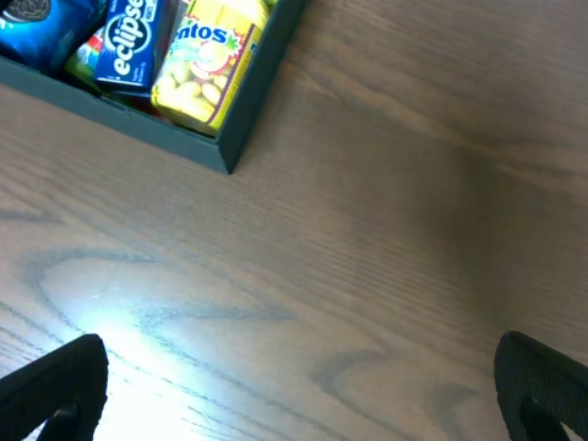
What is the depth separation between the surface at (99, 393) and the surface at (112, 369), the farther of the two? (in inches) Approx. 7.9 in.
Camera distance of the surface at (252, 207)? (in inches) Approx. 12.5 in.
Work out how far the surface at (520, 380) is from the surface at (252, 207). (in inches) Approx. 10.0 in.
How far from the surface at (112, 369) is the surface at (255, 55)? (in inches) Approx. 9.7 in.
